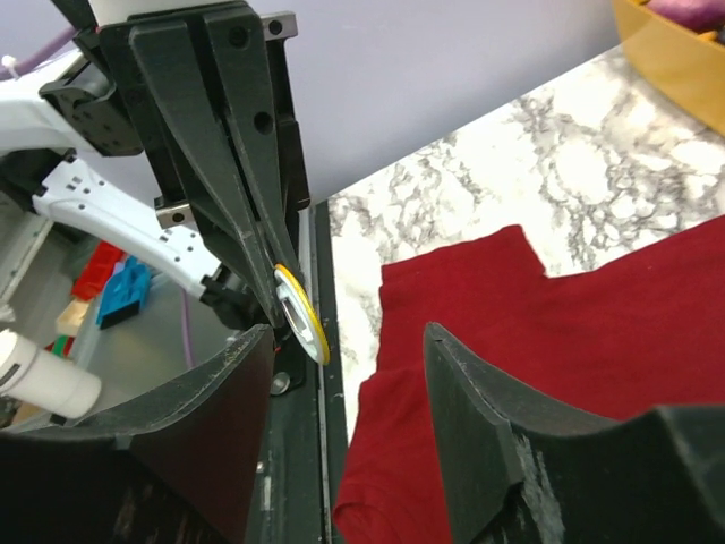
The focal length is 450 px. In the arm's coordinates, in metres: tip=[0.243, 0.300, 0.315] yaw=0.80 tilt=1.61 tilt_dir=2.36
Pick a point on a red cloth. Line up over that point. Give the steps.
Red cloth: pixel (620, 339)
Spot straight below the gripper: (526, 527)
Gap right in the image ≈ 0.117 m
Gap up in the image ≈ 0.138 m
Image right, in the arm's axes = (cos(yaw), sin(yaw)) = (cos(0.80), sin(0.80)) = (0.697, 0.717)
Image up, in the arm's axes = (-sin(yaw), cos(yaw)) = (-0.717, 0.697)
Move = gap right × image right + gap up × image up = 0.117 × (0.697, 0.717) + 0.138 × (-0.717, 0.697) = (-0.017, 0.180) m
Target = tip + move = (0.243, 0.300) + (-0.017, 0.180) = (0.226, 0.480) m
Length of the move = √((-0.017)² + 0.180²) = 0.181 m
Lined up to begin with (within 0.02 m)? 0.181 ≥ 0.02, so no
